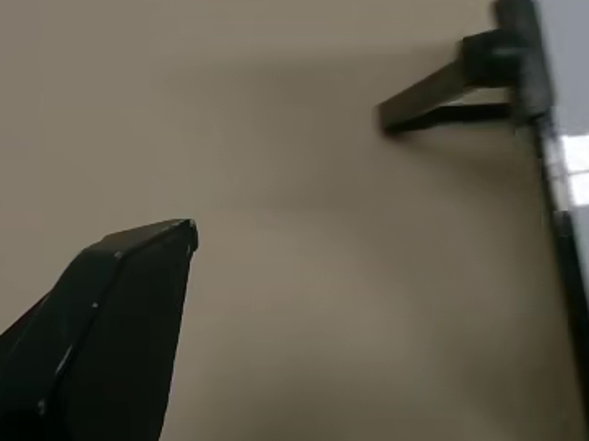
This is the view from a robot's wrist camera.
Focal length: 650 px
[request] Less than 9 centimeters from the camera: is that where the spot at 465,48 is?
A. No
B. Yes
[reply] A
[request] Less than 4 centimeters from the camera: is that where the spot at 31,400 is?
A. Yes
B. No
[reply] B
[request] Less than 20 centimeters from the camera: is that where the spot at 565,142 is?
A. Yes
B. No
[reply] A
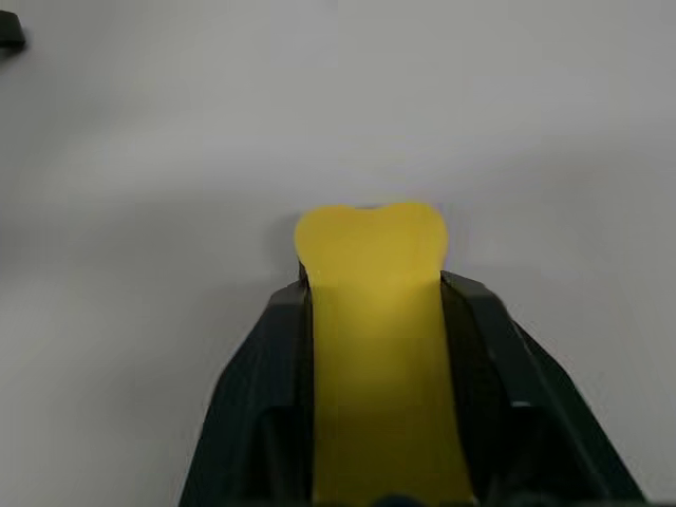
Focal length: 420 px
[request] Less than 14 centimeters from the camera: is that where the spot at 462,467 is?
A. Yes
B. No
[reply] A
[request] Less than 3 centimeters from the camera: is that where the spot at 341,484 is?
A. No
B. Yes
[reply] A
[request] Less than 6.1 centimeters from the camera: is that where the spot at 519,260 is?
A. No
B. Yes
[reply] A
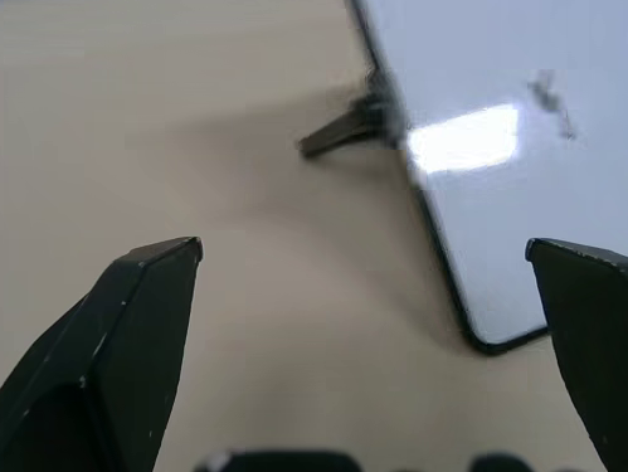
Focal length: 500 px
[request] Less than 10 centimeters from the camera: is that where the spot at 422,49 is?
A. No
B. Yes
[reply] A
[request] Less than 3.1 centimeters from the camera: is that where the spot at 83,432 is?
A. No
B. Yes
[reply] A
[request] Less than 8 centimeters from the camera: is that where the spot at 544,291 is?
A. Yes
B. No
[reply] B
